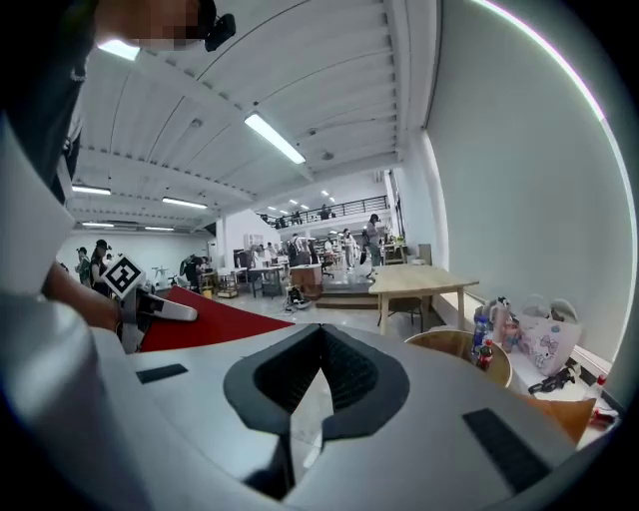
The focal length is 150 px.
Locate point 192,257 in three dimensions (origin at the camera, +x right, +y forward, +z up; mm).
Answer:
(-4033, 3890, -253)

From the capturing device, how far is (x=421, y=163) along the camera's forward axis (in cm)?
160.1

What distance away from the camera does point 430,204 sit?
161.7 centimetres

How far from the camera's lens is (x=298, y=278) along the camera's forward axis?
3346mm

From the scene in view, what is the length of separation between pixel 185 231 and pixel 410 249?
7.487 metres

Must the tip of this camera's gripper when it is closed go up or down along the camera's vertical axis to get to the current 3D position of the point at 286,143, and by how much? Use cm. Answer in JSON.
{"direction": "up", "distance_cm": 152.9}

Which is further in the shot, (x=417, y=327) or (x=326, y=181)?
(x=326, y=181)

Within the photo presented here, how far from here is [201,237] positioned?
5217mm

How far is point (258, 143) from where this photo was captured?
6.848 ft

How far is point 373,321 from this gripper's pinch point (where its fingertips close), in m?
2.283

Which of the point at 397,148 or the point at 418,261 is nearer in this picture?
the point at 418,261

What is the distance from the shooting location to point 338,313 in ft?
7.981

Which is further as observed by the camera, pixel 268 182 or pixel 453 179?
pixel 268 182

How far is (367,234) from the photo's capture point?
137.84 inches

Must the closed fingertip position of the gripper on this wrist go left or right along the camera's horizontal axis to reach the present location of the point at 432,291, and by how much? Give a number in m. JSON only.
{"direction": "right", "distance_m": 0.786}

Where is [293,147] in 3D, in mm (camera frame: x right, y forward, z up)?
(-401, 1927, 1497)

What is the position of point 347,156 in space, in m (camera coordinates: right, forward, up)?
(0.561, 2.781, 1.930)

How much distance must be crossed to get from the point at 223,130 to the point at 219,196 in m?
2.583

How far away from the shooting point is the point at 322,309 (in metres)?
2.689

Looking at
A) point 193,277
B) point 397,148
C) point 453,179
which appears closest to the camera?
point 453,179

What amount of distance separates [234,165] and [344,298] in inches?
137.08

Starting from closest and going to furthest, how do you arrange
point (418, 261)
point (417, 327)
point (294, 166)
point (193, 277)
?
point (417, 327), point (418, 261), point (294, 166), point (193, 277)

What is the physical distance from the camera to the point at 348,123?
6.115ft

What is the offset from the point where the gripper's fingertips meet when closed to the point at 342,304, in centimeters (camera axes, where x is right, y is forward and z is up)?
(41.7, 254.7, -95.7)

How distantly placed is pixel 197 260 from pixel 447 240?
5990 millimetres

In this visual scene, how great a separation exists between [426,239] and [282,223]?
4.483 m

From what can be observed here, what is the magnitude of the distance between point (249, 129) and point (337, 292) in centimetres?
329.9
